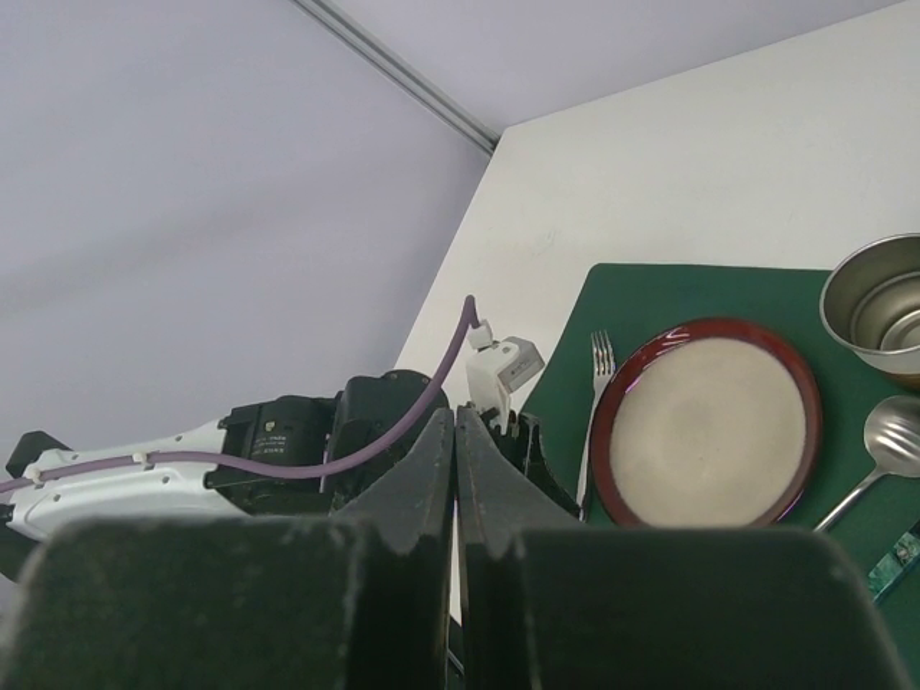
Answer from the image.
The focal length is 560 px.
The gap between the jaw tips and the spoon seen at x=893, y=424 is about 13.2 in.
Relative to the jaws, the side-to-side position of the plate seen at x=707, y=424 is 8.0 in right.
